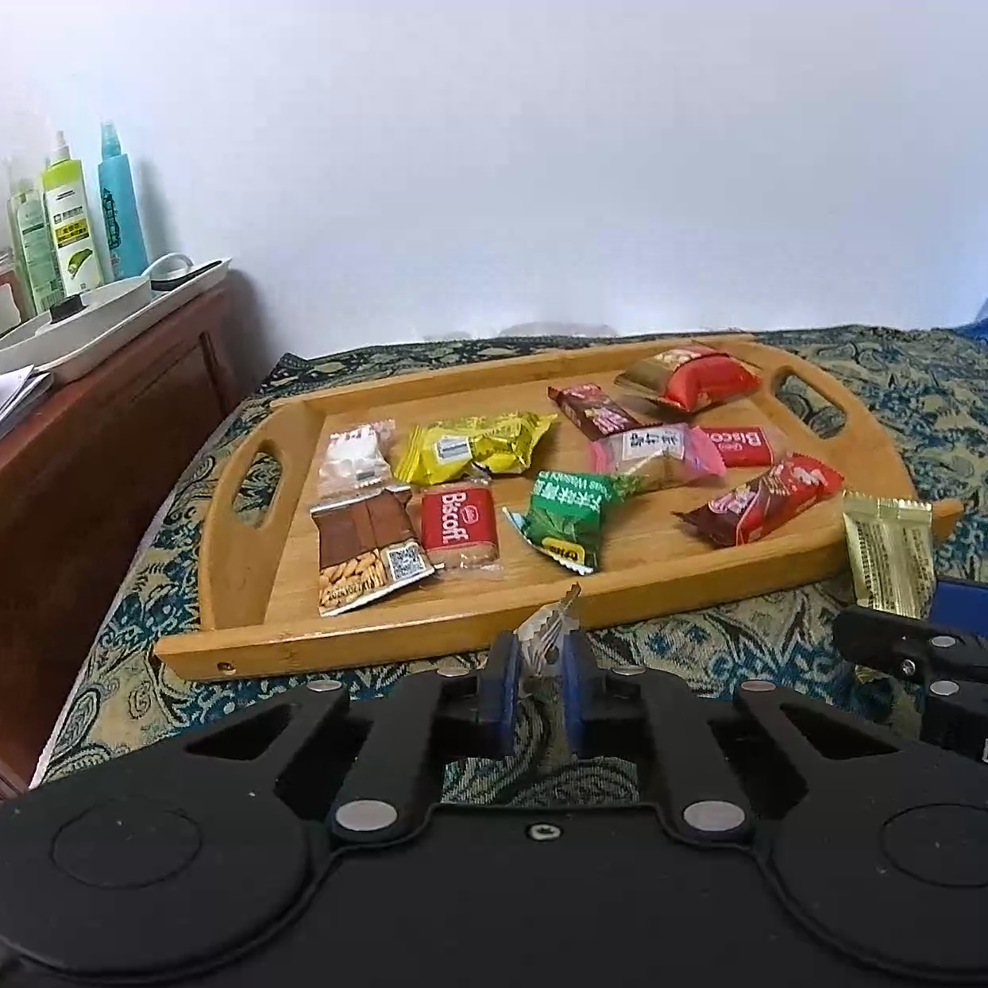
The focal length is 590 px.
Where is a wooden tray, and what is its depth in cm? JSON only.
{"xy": [257, 575], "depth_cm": 25.9}
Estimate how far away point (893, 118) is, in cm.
48.8
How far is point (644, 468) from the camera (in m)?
0.29
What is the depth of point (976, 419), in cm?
37.5
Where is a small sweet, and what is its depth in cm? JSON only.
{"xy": [689, 378], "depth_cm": 34.6}
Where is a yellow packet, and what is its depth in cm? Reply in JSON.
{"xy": [442, 449], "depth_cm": 30.7}
